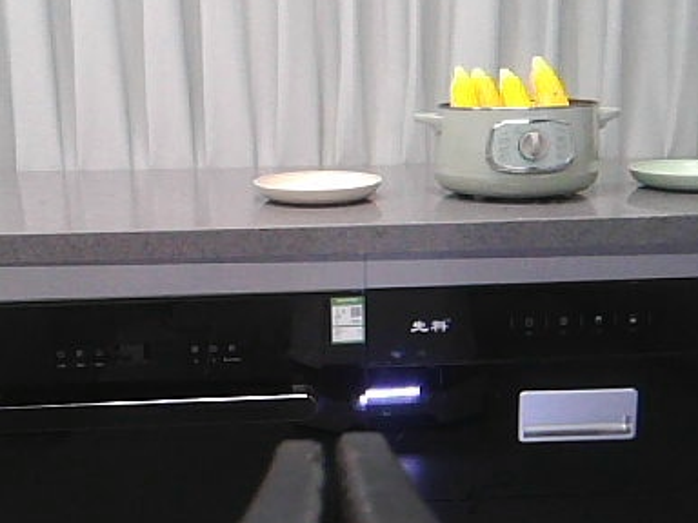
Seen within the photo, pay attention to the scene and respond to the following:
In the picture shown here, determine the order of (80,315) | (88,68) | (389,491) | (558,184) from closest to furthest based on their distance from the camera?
1. (389,491)
2. (80,315)
3. (558,184)
4. (88,68)

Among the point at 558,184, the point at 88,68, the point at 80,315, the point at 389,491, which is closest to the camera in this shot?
the point at 389,491

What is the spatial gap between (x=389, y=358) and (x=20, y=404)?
49.3cm

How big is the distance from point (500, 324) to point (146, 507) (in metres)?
0.543

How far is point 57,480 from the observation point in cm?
120.7

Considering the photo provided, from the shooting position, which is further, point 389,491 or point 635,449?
point 635,449

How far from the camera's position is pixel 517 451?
126.5 centimetres

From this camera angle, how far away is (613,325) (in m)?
1.232

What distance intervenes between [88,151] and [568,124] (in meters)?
0.948

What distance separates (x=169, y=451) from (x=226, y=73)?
2.641 feet

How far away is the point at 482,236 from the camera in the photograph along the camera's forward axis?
1.182 meters

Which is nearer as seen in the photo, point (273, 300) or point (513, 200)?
point (273, 300)

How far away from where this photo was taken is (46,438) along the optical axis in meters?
1.193

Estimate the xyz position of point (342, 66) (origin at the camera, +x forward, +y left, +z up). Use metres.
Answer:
(1.725, 0.012, 0.372)

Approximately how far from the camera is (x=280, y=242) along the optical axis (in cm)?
116.4

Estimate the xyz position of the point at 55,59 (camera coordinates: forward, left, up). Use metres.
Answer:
(1.728, 0.563, 0.388)

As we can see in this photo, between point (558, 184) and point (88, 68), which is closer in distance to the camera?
point (558, 184)

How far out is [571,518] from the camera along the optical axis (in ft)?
4.255

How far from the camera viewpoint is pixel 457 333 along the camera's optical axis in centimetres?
121.8

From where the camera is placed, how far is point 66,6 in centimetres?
170.7

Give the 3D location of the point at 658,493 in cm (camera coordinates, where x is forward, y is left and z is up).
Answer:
(129.8, -43.9, -33.0)

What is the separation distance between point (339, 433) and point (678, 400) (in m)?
0.473

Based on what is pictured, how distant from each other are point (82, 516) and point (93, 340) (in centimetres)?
25.0
